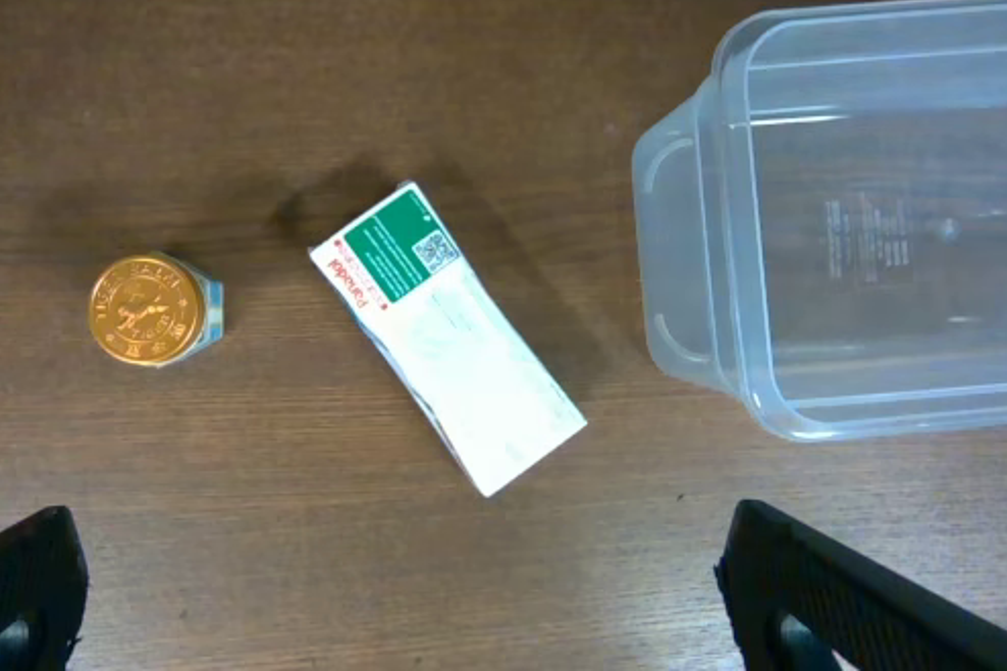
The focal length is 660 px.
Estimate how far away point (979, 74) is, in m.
0.275
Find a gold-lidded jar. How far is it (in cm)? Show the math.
Location: (155, 313)
Opposite edges: (155, 253), (155, 366)
Span in pixels = 366 - 253 = 113 px
Actual span: about 4.0 cm
Depth = focal length * actual span / span in pixels = 660 * 4.0 / 113 = 23.4 cm
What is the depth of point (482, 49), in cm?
29.7
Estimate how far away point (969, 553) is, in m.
0.310
